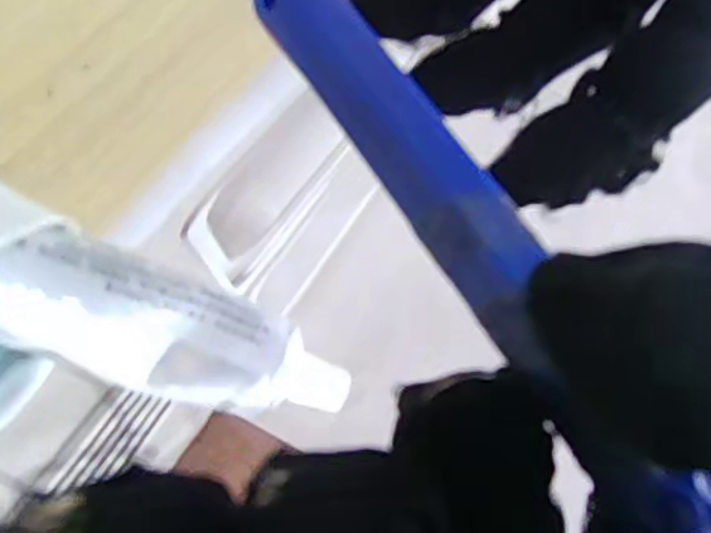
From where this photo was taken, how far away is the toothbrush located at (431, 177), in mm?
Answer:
116 millimetres
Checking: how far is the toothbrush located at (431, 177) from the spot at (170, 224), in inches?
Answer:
19.1 inches
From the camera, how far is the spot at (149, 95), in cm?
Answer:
48.4 centimetres
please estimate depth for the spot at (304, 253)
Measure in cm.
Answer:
59.3 centimetres
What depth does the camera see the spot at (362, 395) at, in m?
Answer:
0.577 metres
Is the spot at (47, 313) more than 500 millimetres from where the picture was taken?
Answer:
No
